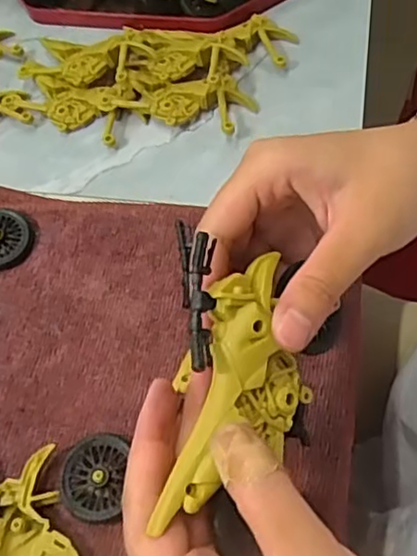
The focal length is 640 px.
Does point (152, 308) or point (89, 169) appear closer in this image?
point (152, 308)

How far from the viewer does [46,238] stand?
0.374 m

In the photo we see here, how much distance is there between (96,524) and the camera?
30.4cm

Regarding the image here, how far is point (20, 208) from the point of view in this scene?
0.387 m

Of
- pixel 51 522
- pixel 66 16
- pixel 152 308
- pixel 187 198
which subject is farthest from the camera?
pixel 66 16

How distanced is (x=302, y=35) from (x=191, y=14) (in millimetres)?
80

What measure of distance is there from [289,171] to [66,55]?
25.4cm

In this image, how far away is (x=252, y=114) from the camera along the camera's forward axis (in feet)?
1.332

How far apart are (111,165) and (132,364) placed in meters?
0.135

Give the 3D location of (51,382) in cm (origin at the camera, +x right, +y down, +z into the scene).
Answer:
(-8.1, 5.2, 33.7)

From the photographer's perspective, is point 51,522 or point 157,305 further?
point 157,305

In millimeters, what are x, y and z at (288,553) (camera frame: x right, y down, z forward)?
(23, 78, 193)

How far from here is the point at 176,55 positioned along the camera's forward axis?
413 mm

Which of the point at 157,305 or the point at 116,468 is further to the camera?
the point at 157,305

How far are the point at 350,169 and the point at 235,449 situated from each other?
0.367 ft

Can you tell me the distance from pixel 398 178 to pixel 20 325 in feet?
0.710

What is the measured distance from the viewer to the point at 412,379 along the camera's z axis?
44.7 centimetres

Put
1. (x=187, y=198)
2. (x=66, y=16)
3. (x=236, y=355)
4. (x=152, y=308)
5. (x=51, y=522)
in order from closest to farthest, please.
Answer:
(x=236, y=355)
(x=51, y=522)
(x=152, y=308)
(x=187, y=198)
(x=66, y=16)

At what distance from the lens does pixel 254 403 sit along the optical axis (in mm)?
236

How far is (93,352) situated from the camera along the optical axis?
34.2 cm

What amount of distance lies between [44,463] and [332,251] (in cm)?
17.4

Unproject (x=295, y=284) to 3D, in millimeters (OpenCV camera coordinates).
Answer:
(32, 2, 235)

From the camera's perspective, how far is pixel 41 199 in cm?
39.5
